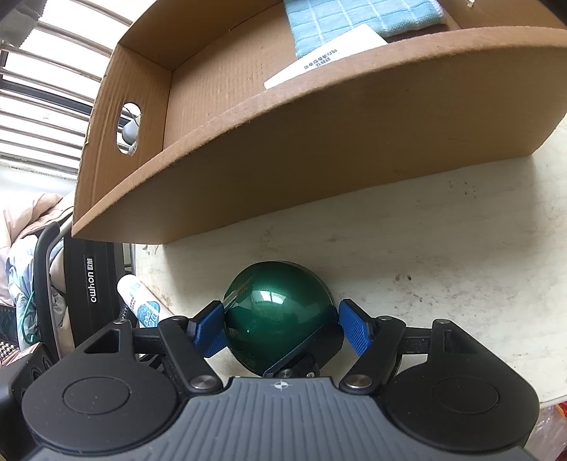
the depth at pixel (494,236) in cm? 12.2cm.
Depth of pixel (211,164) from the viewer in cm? 11.0cm.
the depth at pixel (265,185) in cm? 14.4cm.
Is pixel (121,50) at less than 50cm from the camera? Yep.
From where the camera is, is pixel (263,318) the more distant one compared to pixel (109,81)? Nope.
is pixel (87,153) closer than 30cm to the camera Yep.
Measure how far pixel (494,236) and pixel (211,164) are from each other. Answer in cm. 16.2cm.
